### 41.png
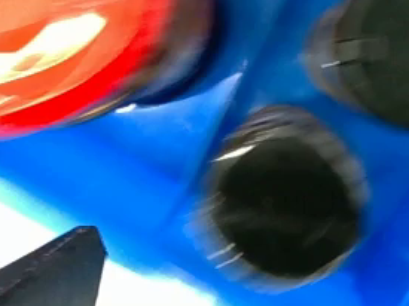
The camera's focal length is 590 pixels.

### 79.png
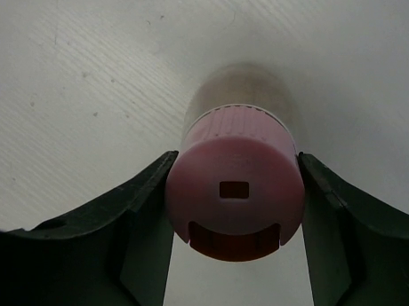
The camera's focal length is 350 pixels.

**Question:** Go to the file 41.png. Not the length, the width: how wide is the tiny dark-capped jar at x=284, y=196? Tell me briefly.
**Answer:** Close to 0.041 m.

